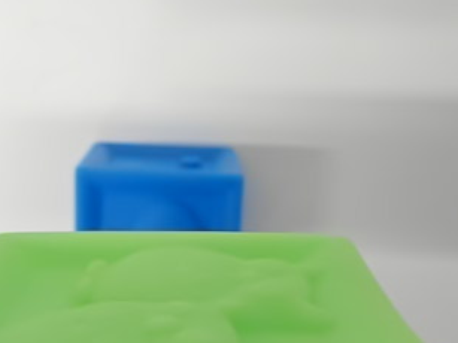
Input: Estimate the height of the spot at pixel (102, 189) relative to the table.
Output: 50 mm
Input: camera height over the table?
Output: 287 mm
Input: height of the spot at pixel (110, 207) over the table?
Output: 50 mm
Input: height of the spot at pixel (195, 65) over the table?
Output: 0 mm
